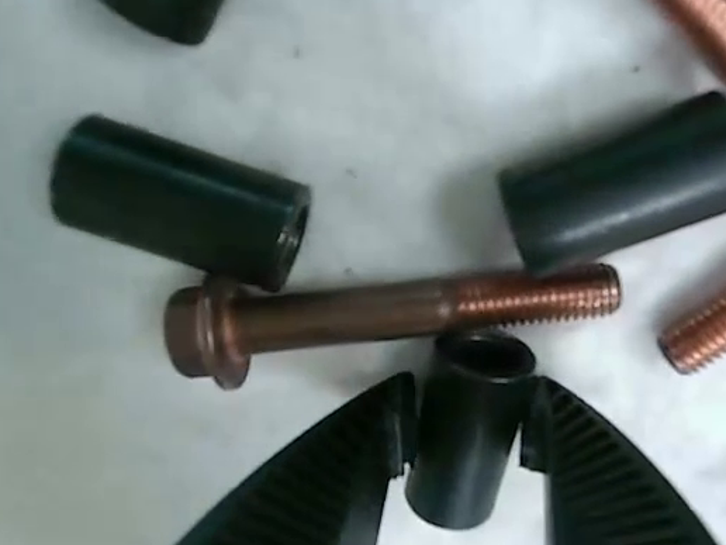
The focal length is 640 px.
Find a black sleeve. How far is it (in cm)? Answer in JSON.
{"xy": [470, 426], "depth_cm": 11.5}
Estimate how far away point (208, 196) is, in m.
0.104
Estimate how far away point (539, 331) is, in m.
0.122
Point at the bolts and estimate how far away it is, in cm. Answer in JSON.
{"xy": [391, 314], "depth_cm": 11.5}
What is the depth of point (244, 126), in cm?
10.8
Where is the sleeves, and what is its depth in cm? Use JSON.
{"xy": [629, 182], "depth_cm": 9.9}
